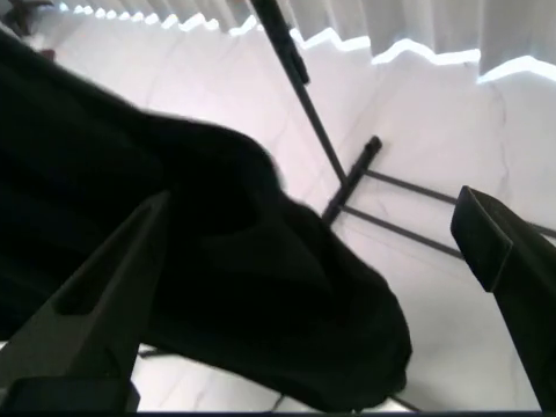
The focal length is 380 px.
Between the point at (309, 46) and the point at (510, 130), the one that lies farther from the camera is the point at (309, 46).
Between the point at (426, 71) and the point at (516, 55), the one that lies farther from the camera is the point at (426, 71).
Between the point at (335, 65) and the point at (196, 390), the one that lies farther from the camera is the point at (335, 65).
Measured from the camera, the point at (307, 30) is 1.52 meters away.
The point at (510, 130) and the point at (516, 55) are 0.24 meters apart.
